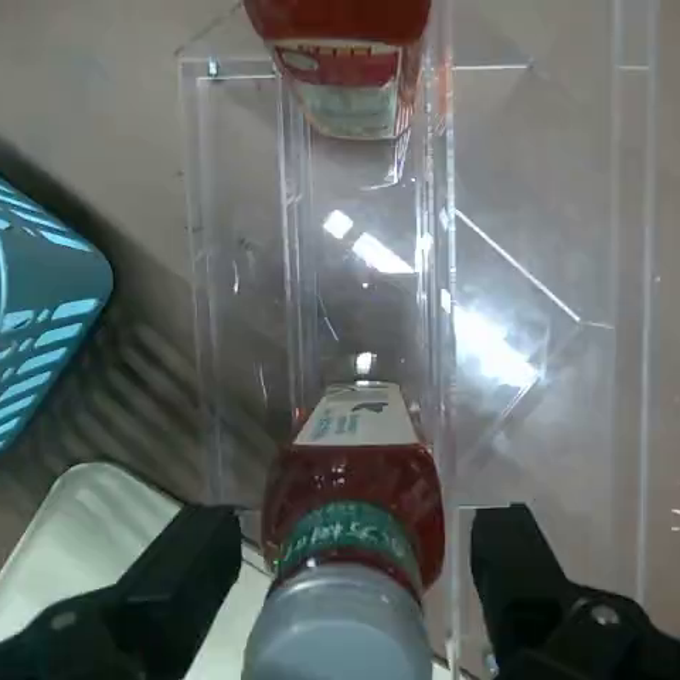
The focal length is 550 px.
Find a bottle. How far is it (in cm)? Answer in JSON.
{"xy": [352, 506], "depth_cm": 15.7}
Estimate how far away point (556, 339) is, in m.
0.381
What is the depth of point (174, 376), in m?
0.380
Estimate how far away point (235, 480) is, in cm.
38.7
